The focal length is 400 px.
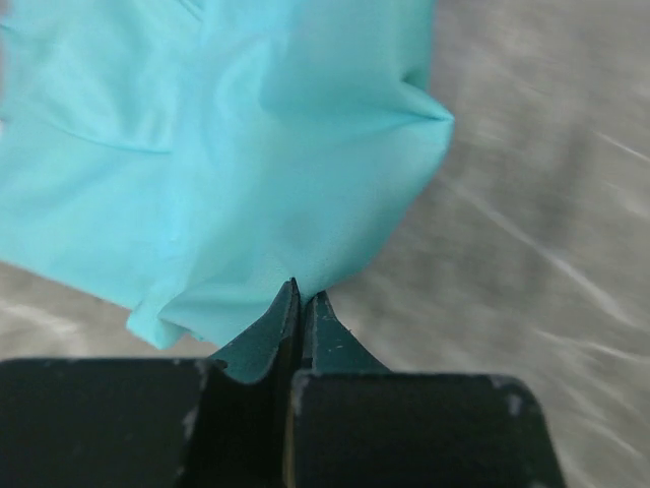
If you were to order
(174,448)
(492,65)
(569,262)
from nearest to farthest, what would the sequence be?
(174,448) → (569,262) → (492,65)

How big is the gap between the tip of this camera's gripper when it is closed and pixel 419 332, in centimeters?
11.8

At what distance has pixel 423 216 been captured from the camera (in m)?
0.249

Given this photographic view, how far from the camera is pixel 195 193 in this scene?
0.249 m

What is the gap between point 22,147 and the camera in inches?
10.69

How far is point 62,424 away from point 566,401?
25.8 cm

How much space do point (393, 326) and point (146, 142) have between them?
7.76 inches

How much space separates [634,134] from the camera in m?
0.231

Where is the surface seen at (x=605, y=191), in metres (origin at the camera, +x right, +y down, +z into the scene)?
(0.165, -0.032, 0.230)

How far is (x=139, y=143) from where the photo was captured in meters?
0.258

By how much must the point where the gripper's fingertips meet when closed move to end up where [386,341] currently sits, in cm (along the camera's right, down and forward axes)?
(4.5, 4.0, 9.5)

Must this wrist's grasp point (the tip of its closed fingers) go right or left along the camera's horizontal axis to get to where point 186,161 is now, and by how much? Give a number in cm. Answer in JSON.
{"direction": "left", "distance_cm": 8.1}

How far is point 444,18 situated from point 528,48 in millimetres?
57

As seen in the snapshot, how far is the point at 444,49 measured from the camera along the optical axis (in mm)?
259

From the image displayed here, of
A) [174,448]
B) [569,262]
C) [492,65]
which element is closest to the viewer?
[174,448]

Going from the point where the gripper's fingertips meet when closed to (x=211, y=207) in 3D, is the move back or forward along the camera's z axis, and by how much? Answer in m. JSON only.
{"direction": "forward", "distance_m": 0.096}

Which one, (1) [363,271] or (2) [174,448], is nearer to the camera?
(2) [174,448]

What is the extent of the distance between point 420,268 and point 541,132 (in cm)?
11.1

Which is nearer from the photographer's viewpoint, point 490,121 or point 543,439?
point 543,439

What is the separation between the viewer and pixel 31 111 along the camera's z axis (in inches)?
10.82

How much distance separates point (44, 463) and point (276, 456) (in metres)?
0.045

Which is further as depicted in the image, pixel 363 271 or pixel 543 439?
pixel 363 271

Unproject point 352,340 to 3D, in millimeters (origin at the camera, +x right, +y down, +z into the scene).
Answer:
(7, 22, 93)

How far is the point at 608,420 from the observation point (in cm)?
21.7

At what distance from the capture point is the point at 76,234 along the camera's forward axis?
262mm

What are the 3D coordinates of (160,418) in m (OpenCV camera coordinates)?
(-0.013, 0.014, 0.031)

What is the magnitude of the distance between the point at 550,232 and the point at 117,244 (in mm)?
269
